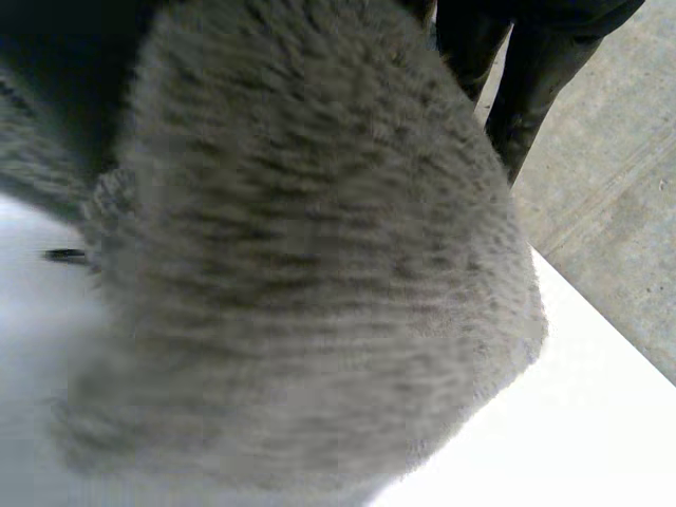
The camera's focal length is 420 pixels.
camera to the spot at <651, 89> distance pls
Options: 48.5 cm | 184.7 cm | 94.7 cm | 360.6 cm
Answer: 48.5 cm
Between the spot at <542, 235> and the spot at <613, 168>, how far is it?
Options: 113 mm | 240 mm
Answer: 113 mm
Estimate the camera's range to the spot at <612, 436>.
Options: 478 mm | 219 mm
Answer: 219 mm
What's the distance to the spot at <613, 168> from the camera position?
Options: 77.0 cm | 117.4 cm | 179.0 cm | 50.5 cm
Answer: 50.5 cm
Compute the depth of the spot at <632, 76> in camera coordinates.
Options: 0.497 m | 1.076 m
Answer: 0.497 m
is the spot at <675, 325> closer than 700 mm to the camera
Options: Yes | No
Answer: Yes
